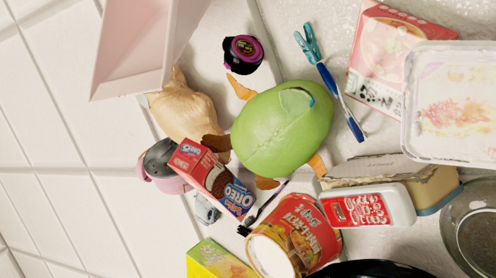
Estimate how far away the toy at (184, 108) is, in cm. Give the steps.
Endpoints: (169, 77), (224, 134)
Physical size ≈ 13.6 cm
Size in pixels = √((224 - 169)² + (134 - 77)²) = 79 px
Focal length ≈ 580 px
Depth = focal length × physical size / size in pixels = 580 × 13.6 / 79 = 99.8 cm
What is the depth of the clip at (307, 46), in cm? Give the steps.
Endpoints: (303, 24), (320, 61)
Physical size ≈ 5.4 cm
Size in pixels = √((320 - 303)² + (61 - 24)²) = 41 px
Depth = focal length × physical size / size in pixels = 580 × 5.4 / 41 = 76.4 cm
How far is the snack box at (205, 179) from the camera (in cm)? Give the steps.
Endpoints: (177, 147), (250, 209)
Physical size ≈ 16.3 cm
Size in pixels = √((250 - 177)² + (209 - 147)²) = 96 px
Depth = focal length × physical size / size in pixels = 580 × 16.3 / 96 = 98.5 cm
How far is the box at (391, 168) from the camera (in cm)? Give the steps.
Endpoints: (334, 166), (456, 196)
Physical size ≈ 16.1 cm
Size in pixels = √((456 - 334)² + (196 - 166)²) = 126 px
Depth = focal length × physical size / size in pixels = 580 × 16.1 / 126 = 74.1 cm
